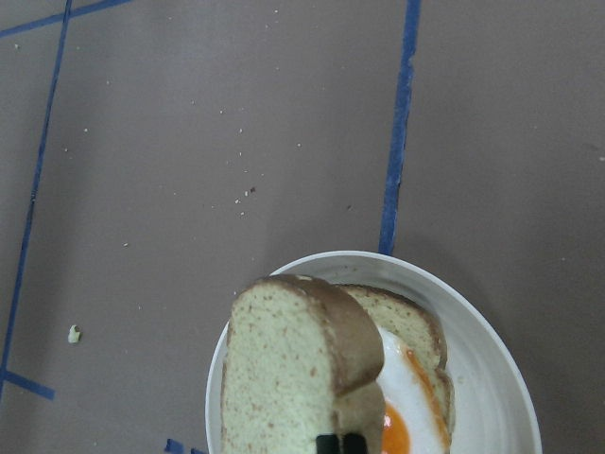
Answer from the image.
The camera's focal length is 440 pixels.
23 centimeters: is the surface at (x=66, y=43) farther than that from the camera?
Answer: Yes.
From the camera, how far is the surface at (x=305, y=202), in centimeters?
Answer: About 31.4 centimeters.
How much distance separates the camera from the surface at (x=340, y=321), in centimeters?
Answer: About 14.7 centimeters.
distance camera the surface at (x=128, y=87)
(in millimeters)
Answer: About 425 millimeters.
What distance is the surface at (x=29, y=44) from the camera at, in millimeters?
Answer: About 524 millimeters.
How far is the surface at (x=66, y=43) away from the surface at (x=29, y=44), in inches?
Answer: About 3.1 inches.
